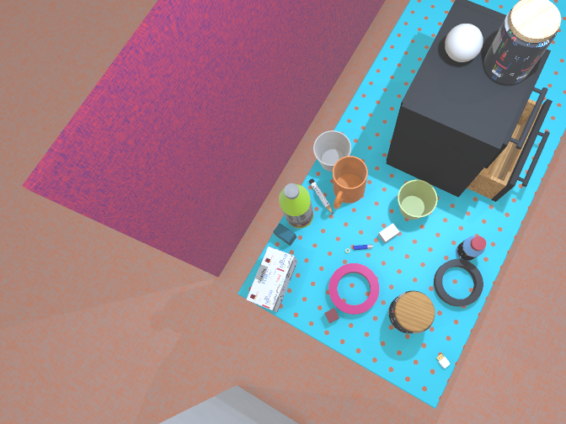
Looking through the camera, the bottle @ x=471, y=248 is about 95.7 centimeters away.
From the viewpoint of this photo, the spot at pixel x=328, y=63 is 188.2 centimeters away.
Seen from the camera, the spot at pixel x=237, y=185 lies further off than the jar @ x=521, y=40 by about 92.7 centimeters.
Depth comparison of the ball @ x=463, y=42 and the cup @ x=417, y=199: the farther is the cup.
